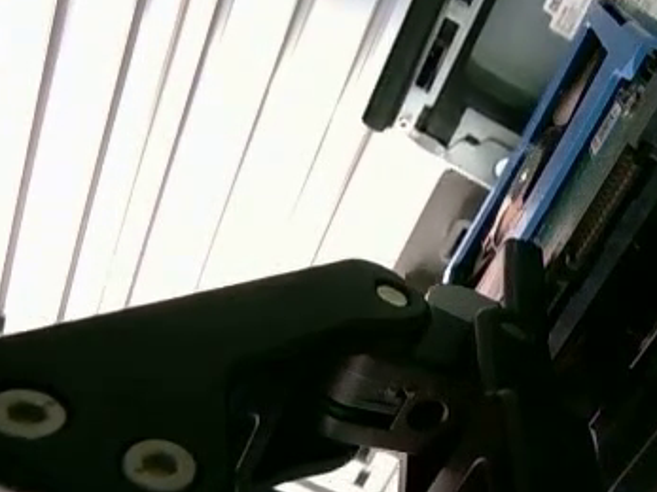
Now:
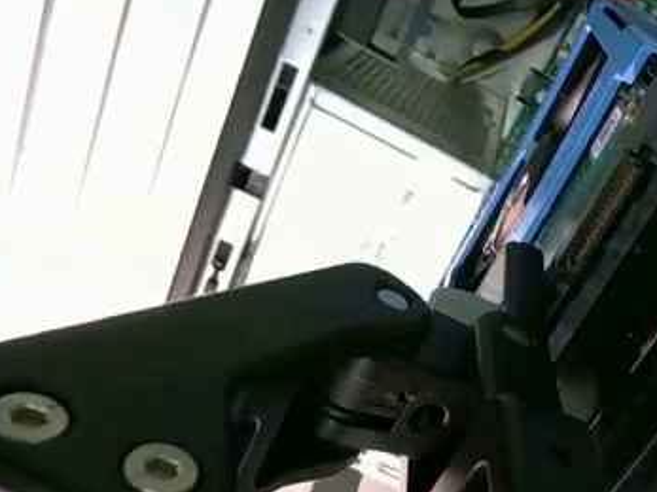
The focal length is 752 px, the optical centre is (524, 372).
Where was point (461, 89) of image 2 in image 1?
out of view
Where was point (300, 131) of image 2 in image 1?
out of view
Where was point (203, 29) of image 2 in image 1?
out of view
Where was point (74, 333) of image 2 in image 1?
on the gripper
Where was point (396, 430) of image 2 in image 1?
on the gripper
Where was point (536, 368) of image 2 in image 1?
on the gripper
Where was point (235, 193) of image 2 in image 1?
out of view
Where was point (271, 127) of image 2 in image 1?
out of view
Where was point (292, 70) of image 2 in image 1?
out of view
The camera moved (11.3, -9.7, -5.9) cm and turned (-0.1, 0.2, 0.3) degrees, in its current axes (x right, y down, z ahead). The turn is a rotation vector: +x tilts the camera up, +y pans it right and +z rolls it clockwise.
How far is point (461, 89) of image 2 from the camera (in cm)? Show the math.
Same point in image 1: out of view, so can't triangulate
Estimated depth ≈ 39.7 cm
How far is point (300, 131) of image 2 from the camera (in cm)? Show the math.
Same point in image 1: out of view, so can't triangulate
Estimated depth ≈ 29.2 cm
